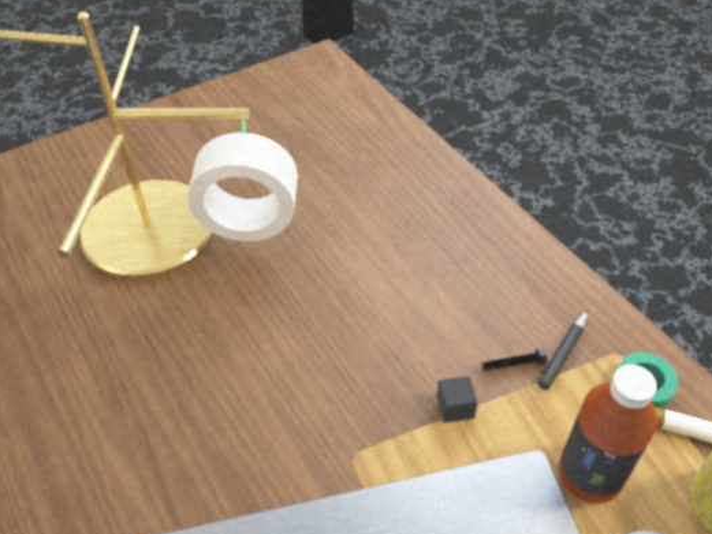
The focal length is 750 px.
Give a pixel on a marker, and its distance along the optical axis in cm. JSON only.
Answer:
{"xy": [562, 353], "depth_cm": 73.3}

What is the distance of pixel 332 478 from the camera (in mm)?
663

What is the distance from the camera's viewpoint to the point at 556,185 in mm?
2062

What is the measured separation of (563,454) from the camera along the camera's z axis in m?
0.646

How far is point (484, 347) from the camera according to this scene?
2.476 feet

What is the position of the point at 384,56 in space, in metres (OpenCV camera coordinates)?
(0.097, -0.703, 2.490)

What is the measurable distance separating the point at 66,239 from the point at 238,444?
0.237 m

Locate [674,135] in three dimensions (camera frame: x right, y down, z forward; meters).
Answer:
(0.946, -0.390, 2.199)

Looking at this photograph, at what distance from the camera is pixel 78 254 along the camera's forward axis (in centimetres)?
84.6

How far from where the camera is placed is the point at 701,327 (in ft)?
5.680

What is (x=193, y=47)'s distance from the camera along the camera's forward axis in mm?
2539

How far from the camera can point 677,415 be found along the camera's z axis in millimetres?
680

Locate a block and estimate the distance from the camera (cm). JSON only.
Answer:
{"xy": [457, 399], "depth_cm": 68.0}

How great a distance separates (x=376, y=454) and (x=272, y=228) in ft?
0.860
